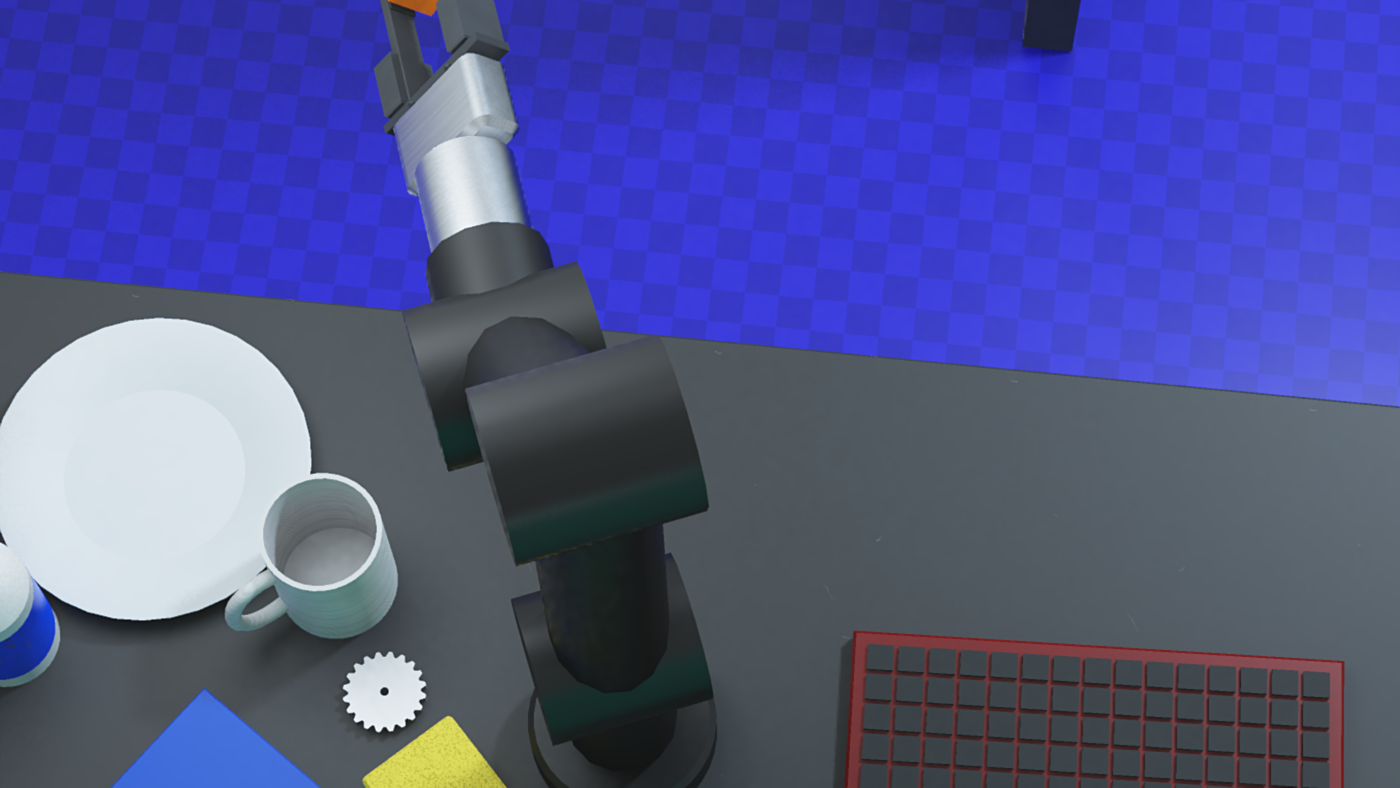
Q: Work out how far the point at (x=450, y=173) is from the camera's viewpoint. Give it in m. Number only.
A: 1.85
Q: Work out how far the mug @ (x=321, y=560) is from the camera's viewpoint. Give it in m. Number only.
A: 2.18
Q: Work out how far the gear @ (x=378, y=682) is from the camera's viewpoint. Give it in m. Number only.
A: 2.14
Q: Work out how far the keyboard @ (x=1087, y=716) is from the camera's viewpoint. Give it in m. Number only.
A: 2.12
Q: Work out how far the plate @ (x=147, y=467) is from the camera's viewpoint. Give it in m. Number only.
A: 2.20
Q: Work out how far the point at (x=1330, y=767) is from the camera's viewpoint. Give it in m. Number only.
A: 2.11
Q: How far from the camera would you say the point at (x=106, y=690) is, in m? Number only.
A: 2.15
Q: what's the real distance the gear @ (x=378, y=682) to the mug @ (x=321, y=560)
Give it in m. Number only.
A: 0.09
